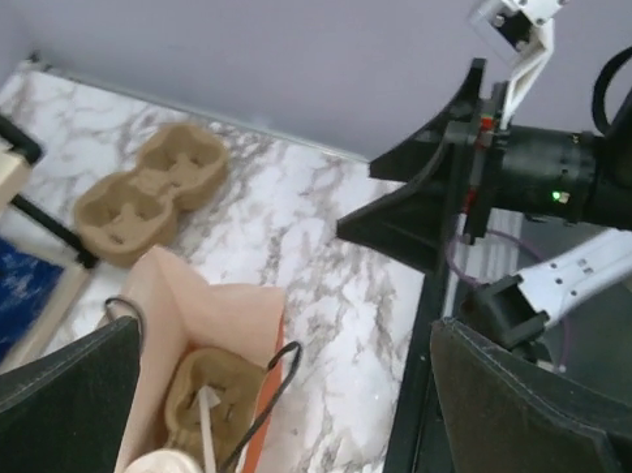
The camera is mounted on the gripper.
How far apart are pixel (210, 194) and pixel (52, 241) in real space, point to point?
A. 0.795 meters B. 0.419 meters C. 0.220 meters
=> C
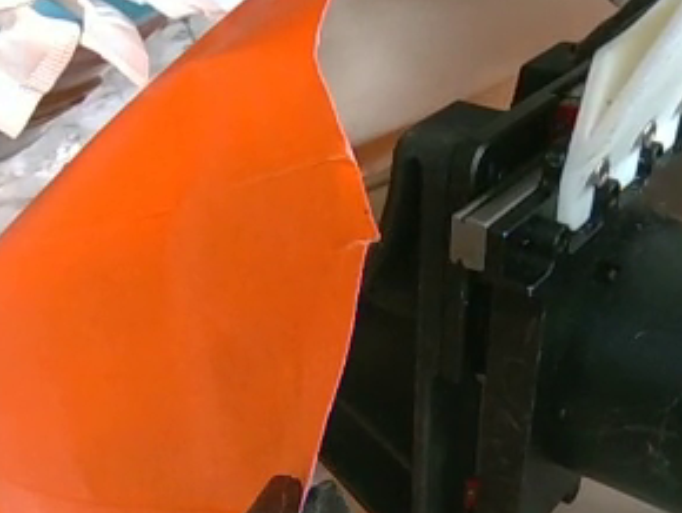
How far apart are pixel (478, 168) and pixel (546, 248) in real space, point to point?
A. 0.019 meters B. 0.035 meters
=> A
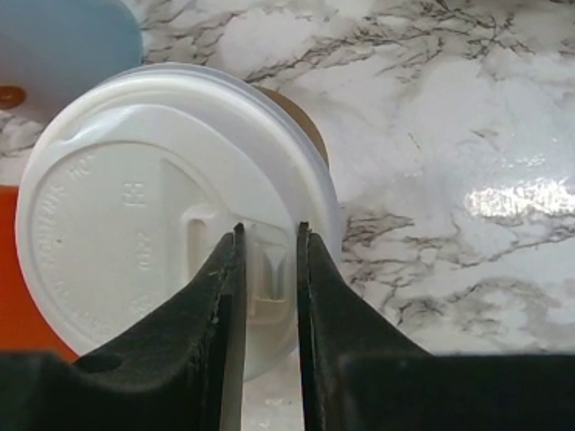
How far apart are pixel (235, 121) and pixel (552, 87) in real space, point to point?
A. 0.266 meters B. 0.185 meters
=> A
